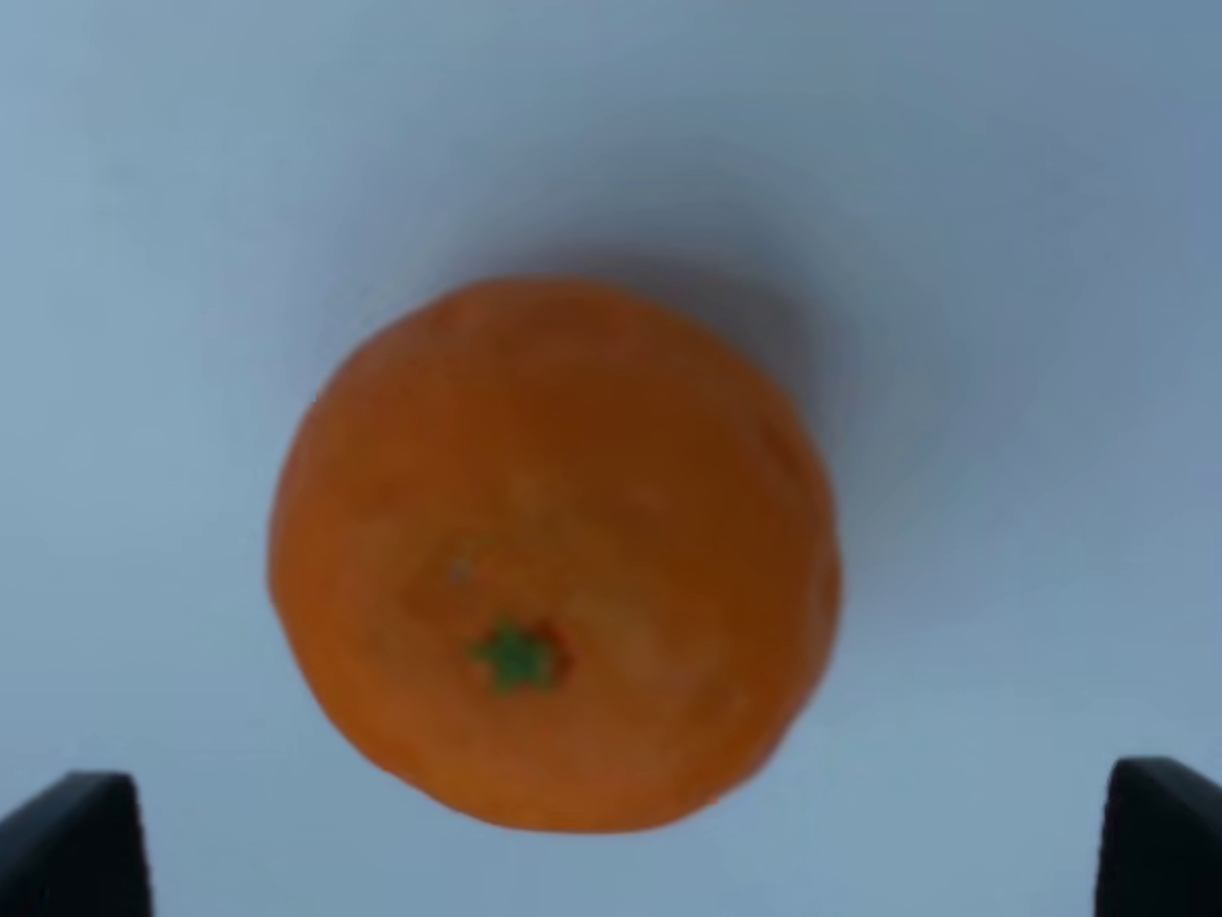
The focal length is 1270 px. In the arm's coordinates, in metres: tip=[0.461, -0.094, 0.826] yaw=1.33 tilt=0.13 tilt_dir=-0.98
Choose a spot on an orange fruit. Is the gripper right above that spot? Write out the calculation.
Orange fruit: pixel (553, 557)
Where the gripper would land: (626, 629)
Gap right in the image ≈ -0.009 m
Gap up in the image ≈ 0.008 m
Image right, in the arm's axes = (cos(yaw), sin(yaw)) = (cos(1.33), sin(1.33)) = (0.238, 0.971)
Image up, in the arm's axes = (-sin(yaw), cos(yaw)) = (-0.971, 0.238)
Move = gap right × image right + gap up × image up = -0.009 × (0.238, 0.971) + 0.008 × (-0.971, 0.238) = (-0.010, -0.007) m
Goal = tip + move = (0.461, -0.094) + (-0.010, -0.007) = (0.451, -0.101) m
Length of the move = √((-0.010)² + (-0.007)²) = 0.012 m
Lined up (within 0.02 m)? 0.012 < 0.02, so yes
